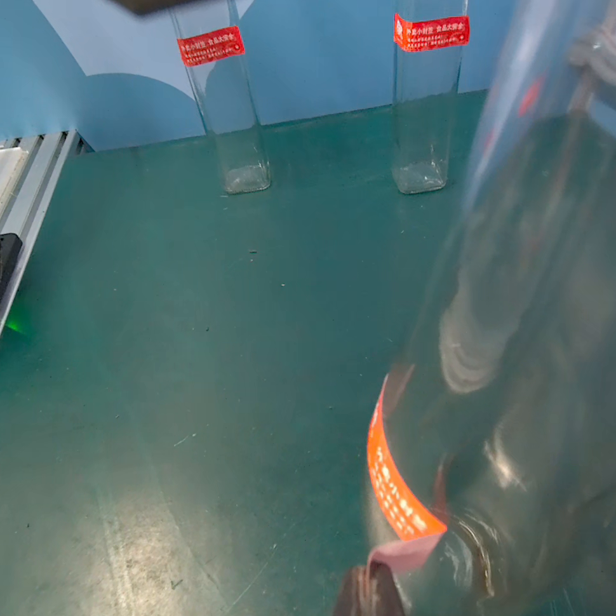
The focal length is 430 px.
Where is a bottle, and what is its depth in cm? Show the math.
Location: (211, 45)
Edge pixels: (196, 103), (250, 90)
Size in pixels = √((250 − 196)² + (103 − 90)²) = 56 px
Actual size ≈ 5.3 cm
Depth = focal length × actual size ÷ size in pixels = 430 × 5.3 ÷ 56 = 40.7 cm
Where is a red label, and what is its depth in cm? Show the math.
Location: (435, 34)
Edge pixels: (394, 32), (469, 35)
Size in pixels = √((469 − 394)² + (35 − 32)²) = 75 px
Actual size ≈ 6.3 cm
Depth = focal length × actual size ÷ size in pixels = 430 × 6.3 ÷ 75 = 36.1 cm
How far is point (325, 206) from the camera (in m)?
0.47
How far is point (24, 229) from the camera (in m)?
0.47
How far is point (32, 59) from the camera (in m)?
0.53
